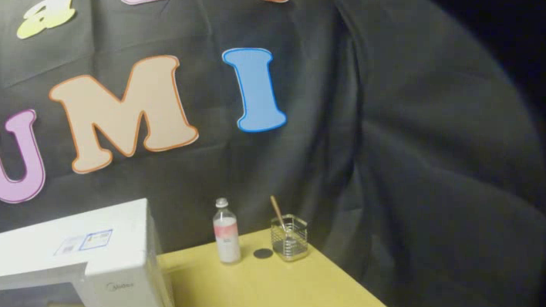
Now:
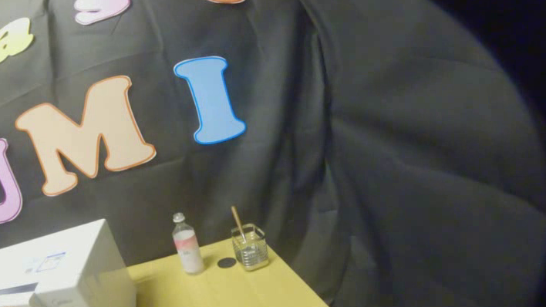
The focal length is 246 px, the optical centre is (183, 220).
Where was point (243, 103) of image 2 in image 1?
[283, 97]
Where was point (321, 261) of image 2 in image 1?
[343, 258]
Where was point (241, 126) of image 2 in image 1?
[282, 117]
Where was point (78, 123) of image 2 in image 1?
[119, 98]
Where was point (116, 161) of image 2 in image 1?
[157, 141]
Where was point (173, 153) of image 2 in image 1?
[213, 139]
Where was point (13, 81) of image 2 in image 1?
[49, 52]
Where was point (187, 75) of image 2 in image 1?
[235, 62]
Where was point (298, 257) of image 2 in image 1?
[322, 253]
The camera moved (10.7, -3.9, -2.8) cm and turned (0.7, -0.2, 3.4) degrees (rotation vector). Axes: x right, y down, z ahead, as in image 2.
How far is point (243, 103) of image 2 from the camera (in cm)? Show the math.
In image 1: (283, 97)
Lens distortion: too large to triangulate
Depth by eye ~ 64.5 cm
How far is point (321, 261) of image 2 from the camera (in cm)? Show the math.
In image 1: (343, 258)
Lens distortion: too large to triangulate
Depth by eye ~ 81.9 cm
